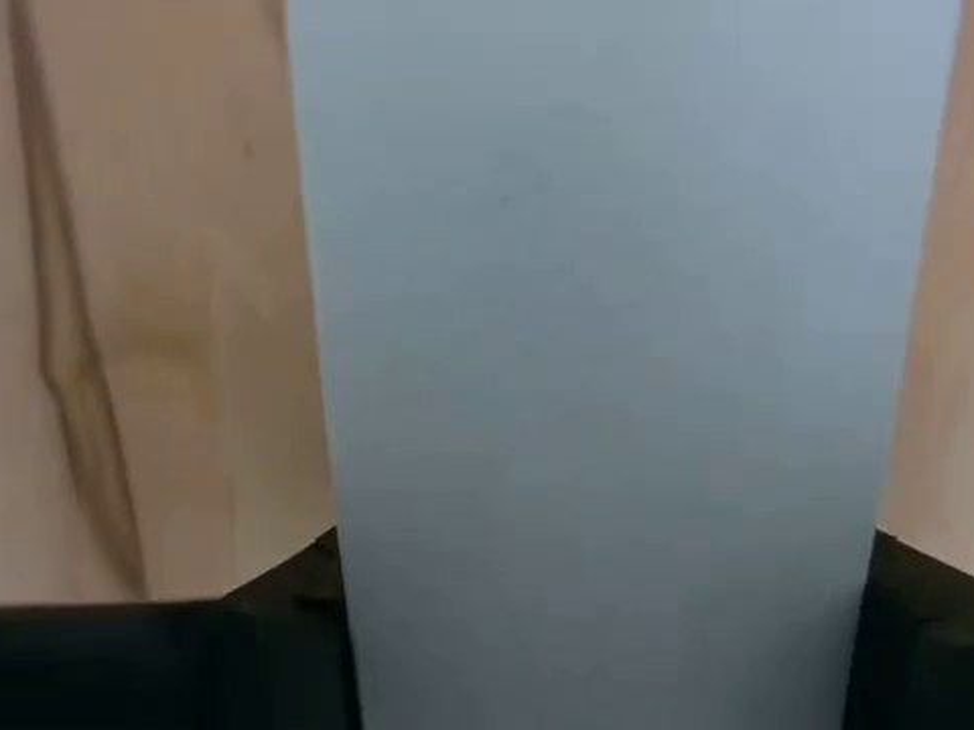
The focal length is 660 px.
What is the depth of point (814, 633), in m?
0.067
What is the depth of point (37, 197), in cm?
9.4
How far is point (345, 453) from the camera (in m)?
0.061
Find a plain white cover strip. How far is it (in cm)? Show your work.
Position in the image: (617, 179)
Opposite edges: (323, 365), (899, 365)
Size in pixels = 899 - 323 = 576 px
Real size ≈ 5.3 cm
Distance from the camera = focal length * real size / size in pixels = 660 * 5.3 / 576 = 6.1 cm
